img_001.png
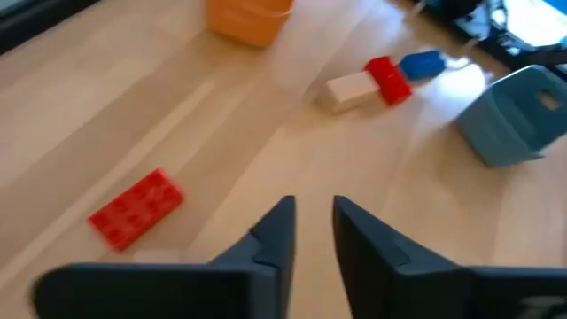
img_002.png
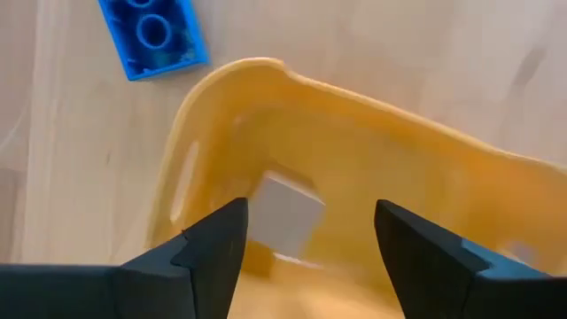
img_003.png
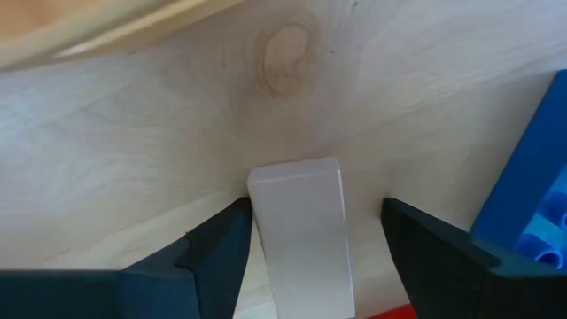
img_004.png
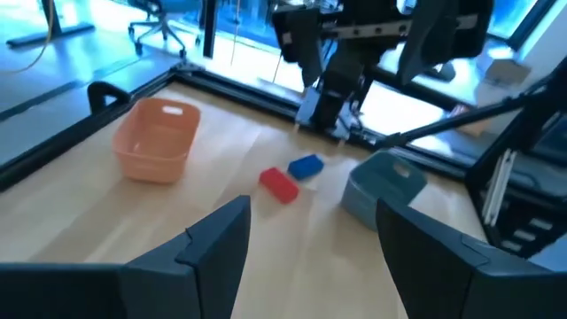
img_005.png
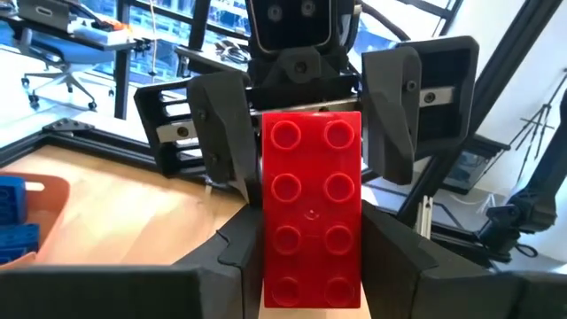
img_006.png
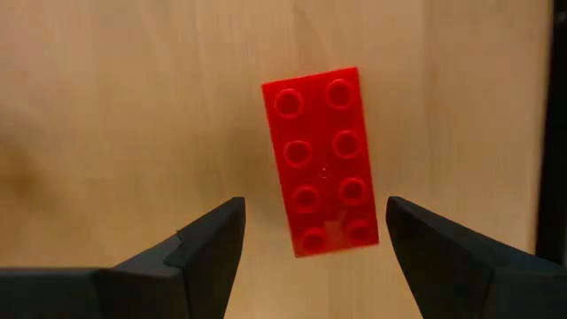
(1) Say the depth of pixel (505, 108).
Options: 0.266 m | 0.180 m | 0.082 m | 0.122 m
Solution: 0.122 m
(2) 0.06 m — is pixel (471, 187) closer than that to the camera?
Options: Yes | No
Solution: No
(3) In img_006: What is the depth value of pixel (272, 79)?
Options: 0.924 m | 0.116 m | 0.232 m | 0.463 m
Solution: 0.116 m
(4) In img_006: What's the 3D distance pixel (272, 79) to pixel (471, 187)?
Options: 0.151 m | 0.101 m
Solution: 0.101 m
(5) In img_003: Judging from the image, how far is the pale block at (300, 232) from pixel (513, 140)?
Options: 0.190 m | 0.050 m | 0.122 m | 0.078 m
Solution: 0.078 m
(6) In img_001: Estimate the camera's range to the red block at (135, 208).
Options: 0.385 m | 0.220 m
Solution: 0.220 m
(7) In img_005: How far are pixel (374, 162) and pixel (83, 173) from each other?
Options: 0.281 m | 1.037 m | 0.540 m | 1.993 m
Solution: 0.540 m
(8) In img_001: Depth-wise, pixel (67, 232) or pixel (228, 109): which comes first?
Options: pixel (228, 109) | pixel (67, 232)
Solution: pixel (67, 232)
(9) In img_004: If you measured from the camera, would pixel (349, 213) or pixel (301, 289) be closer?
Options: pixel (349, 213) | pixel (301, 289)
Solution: pixel (301, 289)
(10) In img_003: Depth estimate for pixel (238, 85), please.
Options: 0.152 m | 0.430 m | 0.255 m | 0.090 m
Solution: 0.090 m
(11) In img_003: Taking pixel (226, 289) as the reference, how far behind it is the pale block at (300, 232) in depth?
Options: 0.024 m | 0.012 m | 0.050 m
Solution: 0.024 m
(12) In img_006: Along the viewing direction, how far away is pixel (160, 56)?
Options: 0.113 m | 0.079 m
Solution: 0.113 m
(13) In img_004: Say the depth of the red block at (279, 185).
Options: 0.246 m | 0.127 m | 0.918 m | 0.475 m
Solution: 0.475 m
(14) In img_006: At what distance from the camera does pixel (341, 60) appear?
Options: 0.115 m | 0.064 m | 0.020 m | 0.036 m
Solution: 0.115 m
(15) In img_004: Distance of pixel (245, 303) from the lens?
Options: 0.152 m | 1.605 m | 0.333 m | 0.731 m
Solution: 0.333 m
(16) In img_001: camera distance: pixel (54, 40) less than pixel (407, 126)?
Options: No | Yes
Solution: Yes
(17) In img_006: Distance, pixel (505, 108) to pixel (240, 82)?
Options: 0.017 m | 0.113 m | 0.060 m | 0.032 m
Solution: 0.113 m
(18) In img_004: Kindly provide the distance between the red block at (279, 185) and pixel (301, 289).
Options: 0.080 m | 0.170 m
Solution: 0.170 m
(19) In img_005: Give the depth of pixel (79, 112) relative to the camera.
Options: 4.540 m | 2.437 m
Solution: 2.437 m
